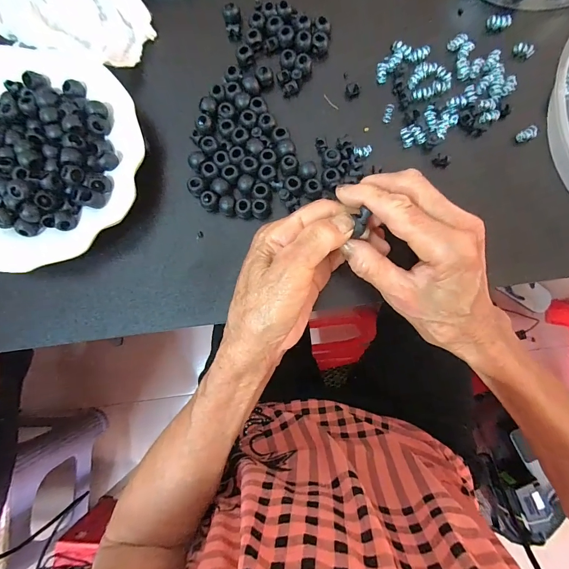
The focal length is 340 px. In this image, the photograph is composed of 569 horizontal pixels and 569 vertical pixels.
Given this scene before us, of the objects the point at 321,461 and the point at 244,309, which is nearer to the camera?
the point at 244,309

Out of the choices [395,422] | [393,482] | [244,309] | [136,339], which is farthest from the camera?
[136,339]

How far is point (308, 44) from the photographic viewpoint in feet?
0.918

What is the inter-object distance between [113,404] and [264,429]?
2.892 ft

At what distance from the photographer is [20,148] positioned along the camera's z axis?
0.266m

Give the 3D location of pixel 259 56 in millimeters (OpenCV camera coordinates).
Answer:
(-22, -205, 298)

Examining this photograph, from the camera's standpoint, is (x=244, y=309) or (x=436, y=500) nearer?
(x=244, y=309)

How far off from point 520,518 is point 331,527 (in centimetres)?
57.3

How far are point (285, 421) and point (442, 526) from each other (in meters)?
0.175

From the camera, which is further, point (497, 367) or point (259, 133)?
point (259, 133)

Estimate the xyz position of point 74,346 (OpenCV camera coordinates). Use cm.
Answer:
(-60.0, 17.6, 101.9)

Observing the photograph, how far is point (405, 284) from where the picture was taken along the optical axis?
21.2cm

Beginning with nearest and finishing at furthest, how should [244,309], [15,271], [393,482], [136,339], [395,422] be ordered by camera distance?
[244,309] → [15,271] → [393,482] → [395,422] → [136,339]

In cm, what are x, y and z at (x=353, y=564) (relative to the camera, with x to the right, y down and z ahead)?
(4.0, 16.0, 19.8)

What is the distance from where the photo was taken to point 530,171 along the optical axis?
28.3 cm

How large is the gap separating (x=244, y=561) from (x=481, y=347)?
190 millimetres

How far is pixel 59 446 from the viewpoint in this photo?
88.0 cm

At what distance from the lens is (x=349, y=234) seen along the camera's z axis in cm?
20.9

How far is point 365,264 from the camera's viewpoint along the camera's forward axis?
8.43 inches

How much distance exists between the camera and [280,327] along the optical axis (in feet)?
0.691

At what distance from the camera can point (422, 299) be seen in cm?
20.8

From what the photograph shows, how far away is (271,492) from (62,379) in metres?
0.962

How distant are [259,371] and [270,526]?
0.101 meters
